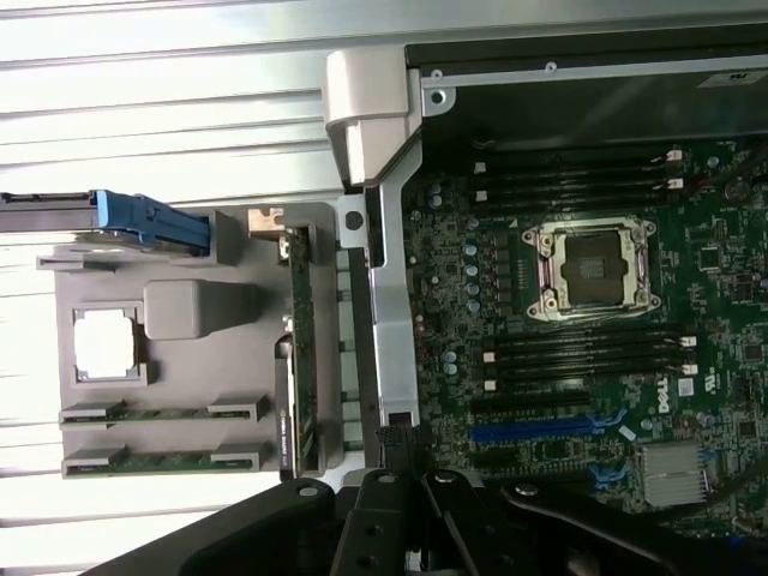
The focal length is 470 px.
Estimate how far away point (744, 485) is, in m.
0.359
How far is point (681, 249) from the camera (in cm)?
35.6
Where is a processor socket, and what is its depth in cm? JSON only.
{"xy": [593, 261], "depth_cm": 35.2}
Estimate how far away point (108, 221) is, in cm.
20.6
